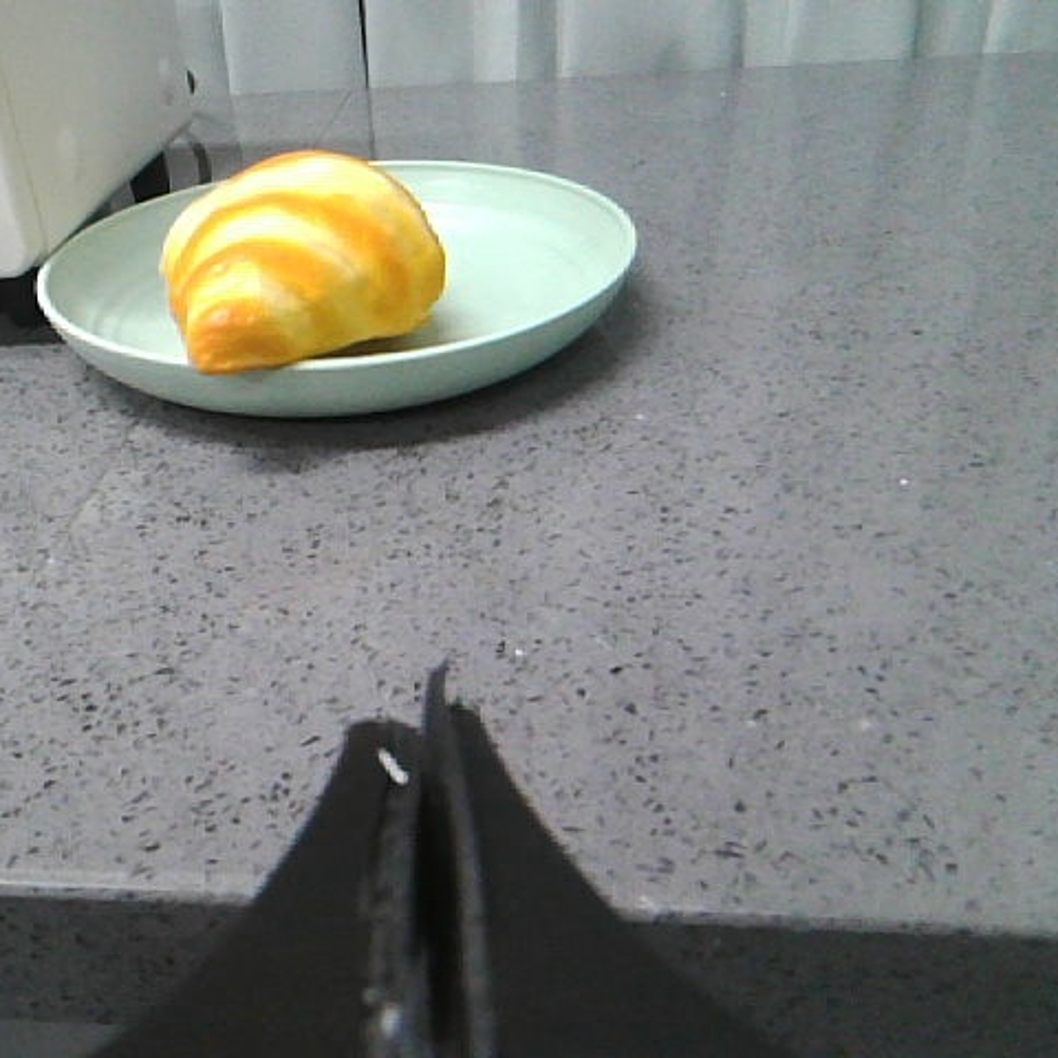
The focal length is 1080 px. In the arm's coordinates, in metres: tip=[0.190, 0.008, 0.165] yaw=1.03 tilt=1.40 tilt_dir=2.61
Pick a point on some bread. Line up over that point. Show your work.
Bread: pixel (300, 256)
Spot straight below the gripper: below the picture
Gap right in the picture: about -0.029 m
Gap up in the picture: about 0.192 m
Picture right, in the arm's axes = (cos(yaw), sin(yaw)) = (cos(1.03), sin(1.03)) = (0.515, 0.857)
Picture up, in the arm's axes = (-sin(yaw), cos(yaw)) = (-0.857, 0.515)
Move = gap right * picture right + gap up * picture up = -0.029 * (0.515, 0.857) + 0.192 * (-0.857, 0.515) = (-0.179, 0.074) m
Target = tip + move = (0.190, 0.008) + (-0.179, 0.074) = (0.011, 0.082) m
Length of the move = sqrt((-0.179)^2 + 0.074^2) = 0.194 m
Already lined up (within 0.02 m)? 0.194 >= 0.02, so no
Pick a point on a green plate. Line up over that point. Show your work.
Green plate: pixel (547, 267)
Spot straight below the gripper: below the picture
Gap right in the picture: about 0.046 m
Gap up in the picture: about 0.291 m
Picture right, in the arm's axes = (cos(yaw), sin(yaw)) = (cos(1.03), sin(1.03)) = (0.515, 0.857)
Picture up, in the arm's axes = (-sin(yaw), cos(yaw)) = (-0.857, 0.515)
Move = gap right * picture right + gap up * picture up = 0.046 * (0.515, 0.857) + 0.291 * (-0.857, 0.515) = (-0.226, 0.189) m
Target = tip + move = (0.190, 0.008) + (-0.226, 0.189) = (-0.036, 0.197) m
Length of the move = sqrt((-0.226)^2 + 0.189^2) = 0.295 m
Already lined up (within 0.02 m)? 0.295 >= 0.02, so no
